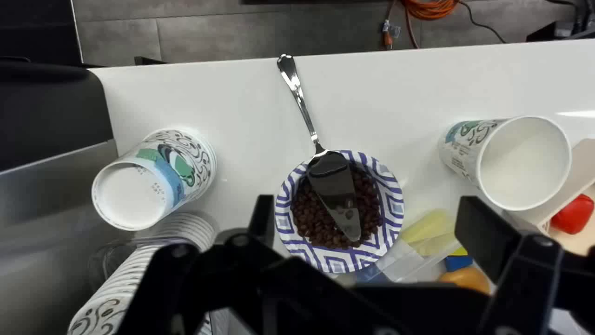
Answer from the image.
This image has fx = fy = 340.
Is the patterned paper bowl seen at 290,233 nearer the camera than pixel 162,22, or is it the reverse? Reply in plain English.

Of the patterned paper bowl seen at 290,233 and pixel 162,22, the lower depth value goes to the patterned paper bowl seen at 290,233.

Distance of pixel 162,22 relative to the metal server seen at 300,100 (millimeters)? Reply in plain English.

The metal server seen at 300,100 and pixel 162,22 are 945 mm apart.

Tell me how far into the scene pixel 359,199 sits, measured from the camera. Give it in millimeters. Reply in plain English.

Pixel 359,199 is at a depth of 387 mm.

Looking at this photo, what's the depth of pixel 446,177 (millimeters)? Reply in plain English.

The range from the camera to pixel 446,177 is 425 mm.

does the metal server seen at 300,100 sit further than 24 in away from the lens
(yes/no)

no

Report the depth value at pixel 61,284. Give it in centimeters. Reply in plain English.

From where the picture was taken, pixel 61,284 is about 32.1 cm away.

